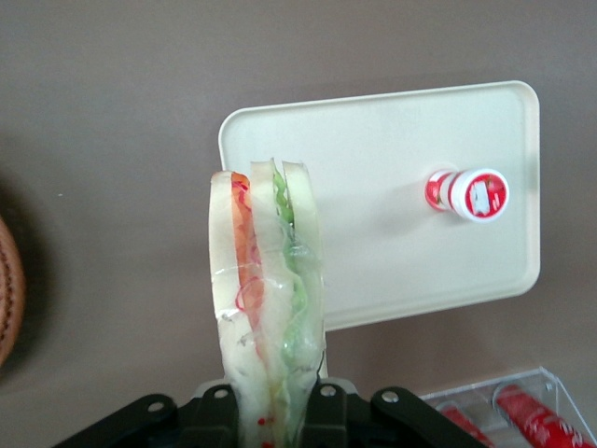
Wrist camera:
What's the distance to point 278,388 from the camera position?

111 mm

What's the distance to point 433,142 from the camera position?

424 mm

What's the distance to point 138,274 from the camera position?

401 mm

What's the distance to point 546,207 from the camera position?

462 mm

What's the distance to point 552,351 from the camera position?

502 mm

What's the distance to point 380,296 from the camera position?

446 mm

